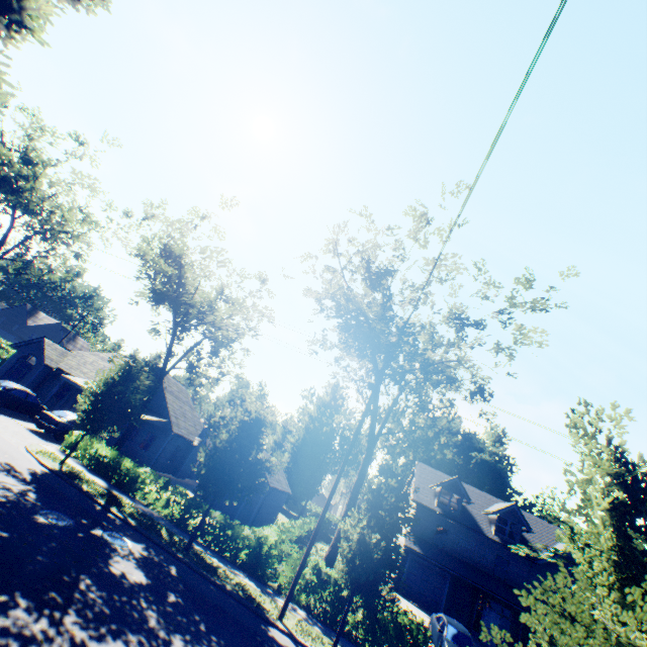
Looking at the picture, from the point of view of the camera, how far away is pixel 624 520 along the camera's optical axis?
469 cm

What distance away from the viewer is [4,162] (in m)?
28.9

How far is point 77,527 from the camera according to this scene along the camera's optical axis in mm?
11102

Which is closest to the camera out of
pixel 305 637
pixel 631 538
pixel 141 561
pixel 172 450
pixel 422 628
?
pixel 631 538

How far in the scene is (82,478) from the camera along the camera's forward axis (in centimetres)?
1584

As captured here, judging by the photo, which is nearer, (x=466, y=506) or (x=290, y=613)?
(x=290, y=613)

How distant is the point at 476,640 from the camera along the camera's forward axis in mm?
24266

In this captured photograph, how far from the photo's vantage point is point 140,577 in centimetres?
1008

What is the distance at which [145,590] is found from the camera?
31.2 feet

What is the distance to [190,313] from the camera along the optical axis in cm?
2184

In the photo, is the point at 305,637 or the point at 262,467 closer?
the point at 305,637

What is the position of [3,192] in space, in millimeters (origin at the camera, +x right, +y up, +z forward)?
(-28204, 11540, 28516)

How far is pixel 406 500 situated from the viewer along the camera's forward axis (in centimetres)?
1466

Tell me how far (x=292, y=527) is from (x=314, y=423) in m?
29.3

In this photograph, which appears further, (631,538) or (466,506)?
(466,506)

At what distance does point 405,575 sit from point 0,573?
93.8ft

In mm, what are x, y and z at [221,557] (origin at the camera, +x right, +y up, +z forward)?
(-4878, -11236, 15531)

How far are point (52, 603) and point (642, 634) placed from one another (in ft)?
34.7

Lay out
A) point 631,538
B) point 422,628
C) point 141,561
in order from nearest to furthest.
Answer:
point 631,538 < point 141,561 < point 422,628

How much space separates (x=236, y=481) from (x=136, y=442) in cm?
1943

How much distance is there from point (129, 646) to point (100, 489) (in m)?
10.9

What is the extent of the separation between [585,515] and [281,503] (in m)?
33.2

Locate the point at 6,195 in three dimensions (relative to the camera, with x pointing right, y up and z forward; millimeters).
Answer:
(-27079, 10927, 27641)
